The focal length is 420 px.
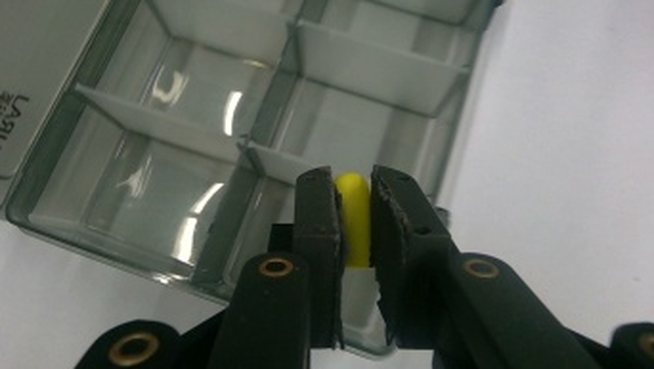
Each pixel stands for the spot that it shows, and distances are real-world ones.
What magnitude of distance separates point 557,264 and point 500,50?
9.9cm

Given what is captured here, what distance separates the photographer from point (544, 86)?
19.1 centimetres

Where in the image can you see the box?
(293, 90)

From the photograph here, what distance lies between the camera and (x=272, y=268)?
7.1 cm

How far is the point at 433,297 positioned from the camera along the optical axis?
7.6 cm

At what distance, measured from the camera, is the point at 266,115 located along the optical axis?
0.151 m

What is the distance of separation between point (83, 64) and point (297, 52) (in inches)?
3.06

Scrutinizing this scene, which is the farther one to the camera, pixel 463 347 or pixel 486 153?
pixel 486 153

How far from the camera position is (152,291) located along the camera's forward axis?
16.5 cm

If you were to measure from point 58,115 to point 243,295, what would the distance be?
116 mm

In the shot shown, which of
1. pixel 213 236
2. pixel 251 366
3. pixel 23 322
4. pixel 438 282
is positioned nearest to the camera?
pixel 251 366

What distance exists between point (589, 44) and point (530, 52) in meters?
0.029

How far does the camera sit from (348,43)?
0.149 meters

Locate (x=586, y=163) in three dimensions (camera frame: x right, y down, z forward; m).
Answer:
(0.113, -0.009, 0.184)

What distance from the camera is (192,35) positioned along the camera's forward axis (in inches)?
7.10

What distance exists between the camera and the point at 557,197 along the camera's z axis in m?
0.180

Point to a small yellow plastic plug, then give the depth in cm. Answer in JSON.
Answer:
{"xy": [350, 220], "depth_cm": 9.4}

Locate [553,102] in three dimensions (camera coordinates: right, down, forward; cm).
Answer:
(10.3, -3.7, 19.0)

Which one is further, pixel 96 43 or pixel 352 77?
pixel 352 77
